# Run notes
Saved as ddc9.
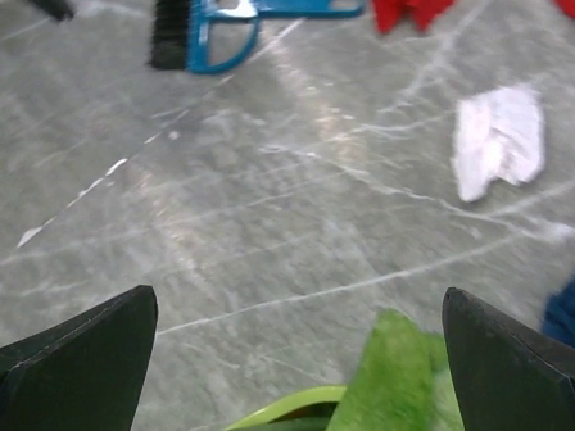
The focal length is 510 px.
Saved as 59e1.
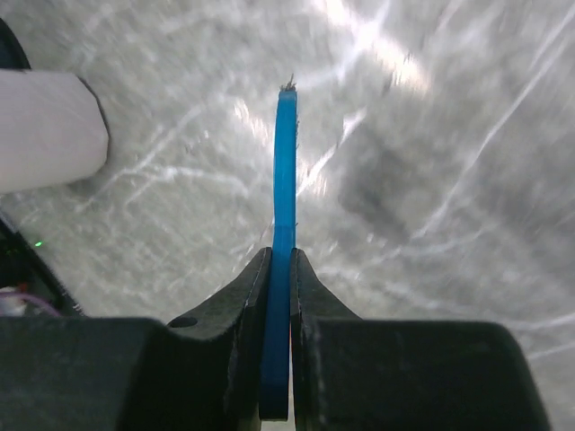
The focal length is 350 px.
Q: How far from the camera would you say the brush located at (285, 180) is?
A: 0.143 m.
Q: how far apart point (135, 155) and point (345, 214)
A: 0.230 m or so.
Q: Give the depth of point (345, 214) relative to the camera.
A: About 0.288 m from the camera.
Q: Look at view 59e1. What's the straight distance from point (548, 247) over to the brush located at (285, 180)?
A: Just about 0.199 m.
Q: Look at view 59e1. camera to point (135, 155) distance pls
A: Estimated at 0.368 m.
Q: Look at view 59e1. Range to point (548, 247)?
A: Close to 0.234 m.
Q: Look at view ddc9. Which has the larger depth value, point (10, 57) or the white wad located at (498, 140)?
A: Point (10, 57) is farther.
